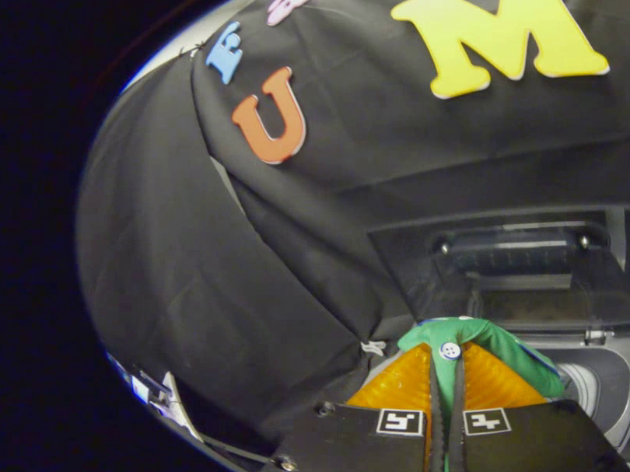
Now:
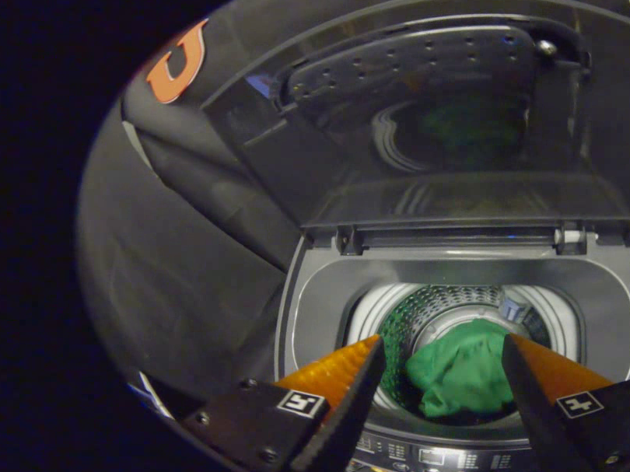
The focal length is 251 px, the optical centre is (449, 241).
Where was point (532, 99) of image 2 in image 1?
[579, 264]
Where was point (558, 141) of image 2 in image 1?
[592, 283]
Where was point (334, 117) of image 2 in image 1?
[466, 262]
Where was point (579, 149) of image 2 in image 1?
[604, 286]
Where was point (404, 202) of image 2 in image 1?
[501, 312]
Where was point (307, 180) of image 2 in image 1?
[437, 292]
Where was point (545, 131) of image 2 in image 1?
[585, 279]
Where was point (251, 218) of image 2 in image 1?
[336, 286]
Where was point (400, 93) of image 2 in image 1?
[510, 258]
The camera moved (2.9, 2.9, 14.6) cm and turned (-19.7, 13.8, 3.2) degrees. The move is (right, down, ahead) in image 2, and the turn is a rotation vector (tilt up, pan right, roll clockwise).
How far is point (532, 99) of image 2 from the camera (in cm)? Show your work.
Match in image 1: (579, 264)
Lens distortion: too large to triangulate
Estimated depth ≈ 11.7 cm
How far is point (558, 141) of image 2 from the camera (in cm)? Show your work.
Match in image 1: (592, 283)
Lens distortion: too large to triangulate
Estimated depth ≈ 14.0 cm
